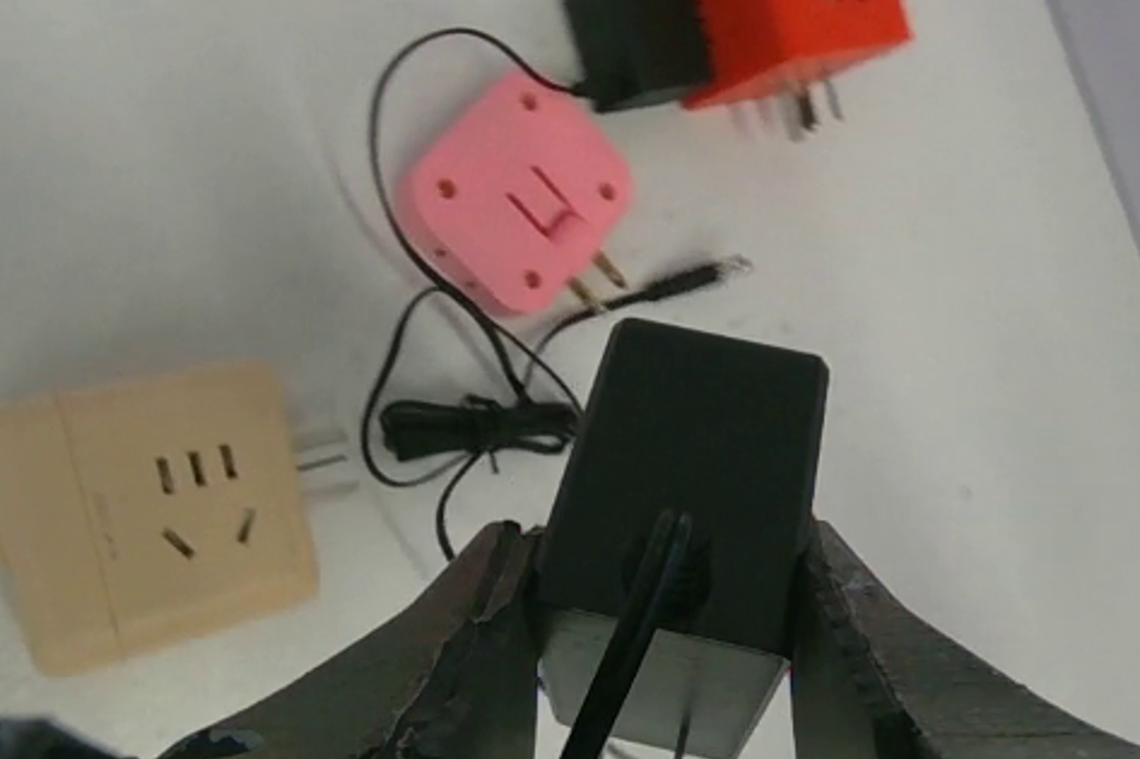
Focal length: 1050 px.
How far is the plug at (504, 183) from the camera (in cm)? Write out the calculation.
True size ≈ 6.0 cm
Edge pixels: (450, 128), (586, 265)
Apparent size = √((586 − 450)² + (265 − 128)²) = 193 px
Depth = focal length × true size / apparent size = 1050 × 6.0 / 193 = 32.6 cm
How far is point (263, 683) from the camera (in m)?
0.281
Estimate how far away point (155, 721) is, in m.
0.268
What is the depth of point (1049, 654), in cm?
40.7
